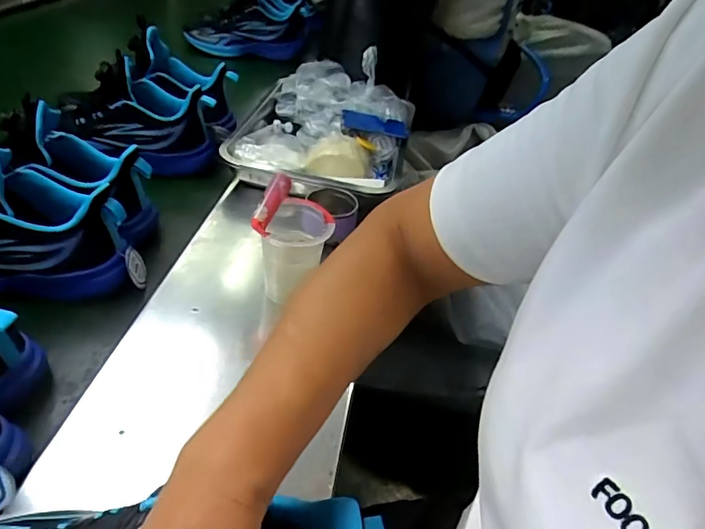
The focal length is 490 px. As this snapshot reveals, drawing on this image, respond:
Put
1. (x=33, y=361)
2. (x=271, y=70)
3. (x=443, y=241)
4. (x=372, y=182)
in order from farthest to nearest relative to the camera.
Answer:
(x=271, y=70) → (x=372, y=182) → (x=33, y=361) → (x=443, y=241)

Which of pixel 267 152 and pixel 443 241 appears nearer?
pixel 443 241

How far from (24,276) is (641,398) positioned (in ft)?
1.889

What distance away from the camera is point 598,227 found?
0.650ft

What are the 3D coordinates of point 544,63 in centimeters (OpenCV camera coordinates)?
(75.8, -79.7, 193.9)

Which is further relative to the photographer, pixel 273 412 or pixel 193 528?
pixel 273 412

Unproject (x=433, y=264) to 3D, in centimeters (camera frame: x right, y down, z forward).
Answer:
(5.0, 0.0, 30.2)

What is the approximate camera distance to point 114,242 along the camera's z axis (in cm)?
54.2

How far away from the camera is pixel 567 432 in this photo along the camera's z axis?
0.183 meters

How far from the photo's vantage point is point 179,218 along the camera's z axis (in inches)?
28.84

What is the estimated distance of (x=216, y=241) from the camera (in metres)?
0.637

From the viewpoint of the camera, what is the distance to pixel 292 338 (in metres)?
0.270

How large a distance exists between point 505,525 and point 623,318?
0.315 ft

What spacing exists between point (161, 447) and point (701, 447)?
564mm

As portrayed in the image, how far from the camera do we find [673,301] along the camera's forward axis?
165mm

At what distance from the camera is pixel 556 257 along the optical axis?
21.6cm

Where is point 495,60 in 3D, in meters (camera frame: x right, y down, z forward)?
(0.418, -0.596, 1.429)

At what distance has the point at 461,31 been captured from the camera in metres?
1.342

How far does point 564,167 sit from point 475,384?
3.682 feet

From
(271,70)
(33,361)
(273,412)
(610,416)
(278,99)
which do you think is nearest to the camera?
(610,416)

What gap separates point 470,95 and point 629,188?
145.2cm

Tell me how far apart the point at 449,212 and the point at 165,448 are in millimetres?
482

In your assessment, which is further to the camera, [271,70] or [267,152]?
[271,70]
